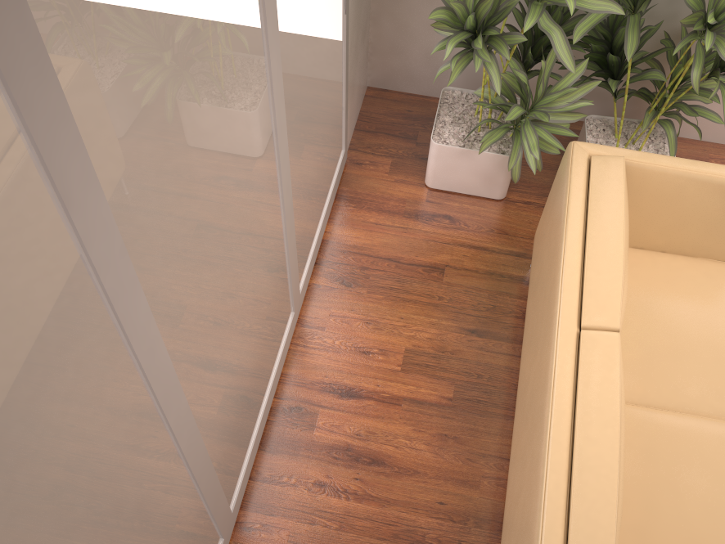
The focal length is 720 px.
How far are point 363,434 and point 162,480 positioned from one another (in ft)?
4.17

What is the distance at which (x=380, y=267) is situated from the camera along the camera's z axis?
347cm

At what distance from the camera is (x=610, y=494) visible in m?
1.97

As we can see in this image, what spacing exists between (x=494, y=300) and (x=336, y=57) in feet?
4.21

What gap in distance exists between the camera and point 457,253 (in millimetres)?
3539

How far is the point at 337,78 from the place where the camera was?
3246mm

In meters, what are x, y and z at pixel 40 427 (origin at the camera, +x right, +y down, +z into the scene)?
(-0.53, 0.25, 1.16)

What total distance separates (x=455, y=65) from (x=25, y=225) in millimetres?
2268

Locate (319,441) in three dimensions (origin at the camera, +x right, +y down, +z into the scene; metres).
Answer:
(-0.18, 0.70, 2.93)

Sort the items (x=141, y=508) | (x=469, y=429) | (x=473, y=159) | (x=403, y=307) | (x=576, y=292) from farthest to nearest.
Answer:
(x=473, y=159), (x=403, y=307), (x=469, y=429), (x=576, y=292), (x=141, y=508)

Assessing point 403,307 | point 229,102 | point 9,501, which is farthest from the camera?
point 403,307

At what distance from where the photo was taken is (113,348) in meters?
1.39

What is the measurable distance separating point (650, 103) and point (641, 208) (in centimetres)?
126

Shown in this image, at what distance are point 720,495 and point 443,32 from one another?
6.92 ft

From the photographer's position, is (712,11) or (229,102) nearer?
(229,102)

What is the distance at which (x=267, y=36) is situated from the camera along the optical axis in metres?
2.07

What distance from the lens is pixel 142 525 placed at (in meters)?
1.71

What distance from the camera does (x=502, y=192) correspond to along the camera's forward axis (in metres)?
3.71

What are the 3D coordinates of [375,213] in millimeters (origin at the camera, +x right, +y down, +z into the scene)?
(64, -293, 3679)

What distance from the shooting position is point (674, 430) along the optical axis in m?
2.55

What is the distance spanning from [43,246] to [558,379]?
162 cm

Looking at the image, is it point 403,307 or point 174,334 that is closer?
point 174,334
